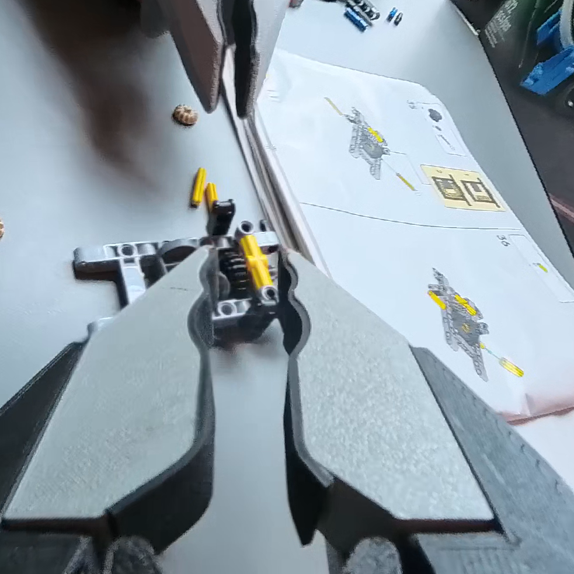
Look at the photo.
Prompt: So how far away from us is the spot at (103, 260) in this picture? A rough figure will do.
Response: around 174 millimetres

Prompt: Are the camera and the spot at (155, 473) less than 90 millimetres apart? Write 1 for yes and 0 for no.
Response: 1

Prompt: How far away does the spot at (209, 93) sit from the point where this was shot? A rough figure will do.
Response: around 196 millimetres

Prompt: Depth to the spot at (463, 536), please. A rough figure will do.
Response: around 64 millimetres

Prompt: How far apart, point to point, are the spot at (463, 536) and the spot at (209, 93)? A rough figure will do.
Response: around 184 millimetres

